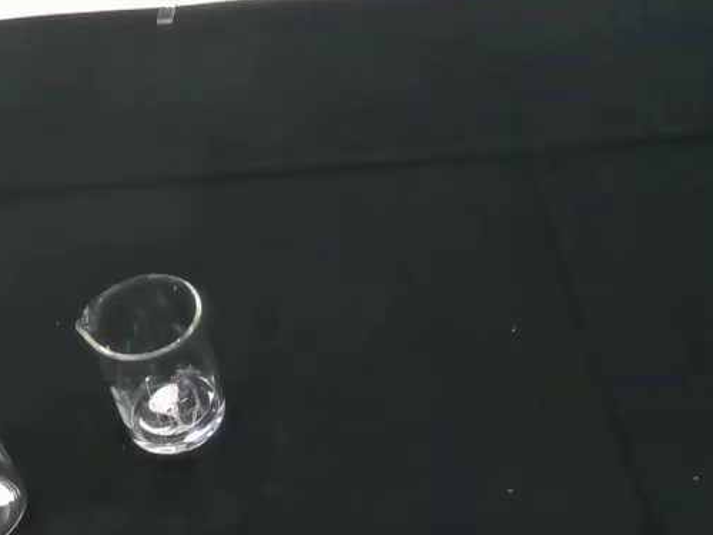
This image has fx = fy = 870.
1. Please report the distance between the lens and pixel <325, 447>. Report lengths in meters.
0.542 m
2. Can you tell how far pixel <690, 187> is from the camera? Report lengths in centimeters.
71.9 cm
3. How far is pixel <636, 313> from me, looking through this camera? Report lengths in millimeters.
617 mm
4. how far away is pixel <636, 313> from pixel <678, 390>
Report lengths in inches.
2.8 in
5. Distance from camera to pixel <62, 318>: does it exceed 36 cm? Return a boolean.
true
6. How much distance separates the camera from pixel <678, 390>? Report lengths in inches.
22.3 in
